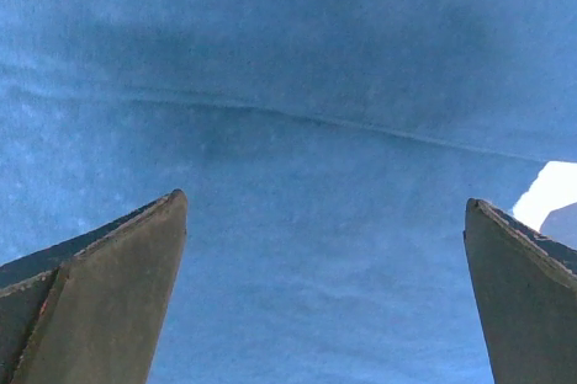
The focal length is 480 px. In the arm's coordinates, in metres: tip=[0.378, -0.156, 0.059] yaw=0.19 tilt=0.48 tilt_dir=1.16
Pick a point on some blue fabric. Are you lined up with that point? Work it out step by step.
Blue fabric: at (335, 44)
Where the gripper would land: (296, 141)
Gap right in the image ≈ 0.015 m
Gap up in the image ≈ 0.038 m
Image right, in the arm's axes = (cos(yaw), sin(yaw)) = (cos(0.19), sin(0.19)) = (0.982, 0.189)
Image up, in the arm's axes = (-sin(yaw), cos(yaw)) = (-0.189, 0.982)
Move = gap right × image right + gap up × image up = 0.015 × (0.982, 0.189) + 0.038 × (-0.189, 0.982) = (0.008, 0.040) m
Target = tip + move = (0.378, -0.156) + (0.008, 0.040) = (0.386, -0.116) m
Distance to move = √(0.008² + 0.040²) = 0.041 m
Lined up (within 0.02 m)? 0.041 ≥ 0.02, so no
